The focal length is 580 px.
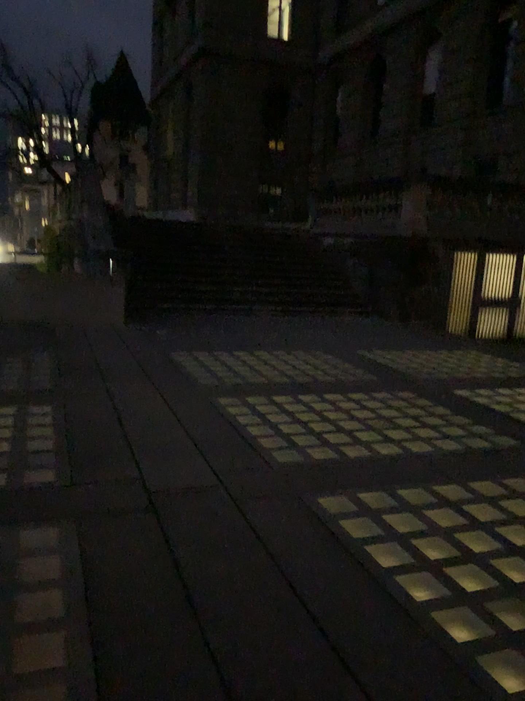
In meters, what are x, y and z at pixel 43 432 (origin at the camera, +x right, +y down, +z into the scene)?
(-1.54, 0.63, 4.08)

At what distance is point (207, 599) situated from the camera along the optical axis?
2.33 m

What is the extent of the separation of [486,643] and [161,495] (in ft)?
5.82

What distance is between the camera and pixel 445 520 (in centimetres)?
314

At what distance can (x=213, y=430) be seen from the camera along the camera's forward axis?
437 cm

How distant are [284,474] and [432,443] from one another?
131 centimetres

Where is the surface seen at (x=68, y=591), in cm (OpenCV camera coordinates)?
(-77, 99, 232)

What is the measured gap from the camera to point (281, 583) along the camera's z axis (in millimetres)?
2471

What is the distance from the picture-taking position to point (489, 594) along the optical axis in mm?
2484

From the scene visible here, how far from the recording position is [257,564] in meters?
2.61

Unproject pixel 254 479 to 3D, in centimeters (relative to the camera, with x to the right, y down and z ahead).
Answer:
(-4, 83, 354)

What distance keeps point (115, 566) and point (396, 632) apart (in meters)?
1.20

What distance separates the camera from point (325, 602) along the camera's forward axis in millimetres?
2363

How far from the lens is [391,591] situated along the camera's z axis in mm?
2469

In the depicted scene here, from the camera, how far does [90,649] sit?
2.01 meters

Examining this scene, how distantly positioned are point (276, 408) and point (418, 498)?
175cm

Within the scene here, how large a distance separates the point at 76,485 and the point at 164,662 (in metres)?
1.53
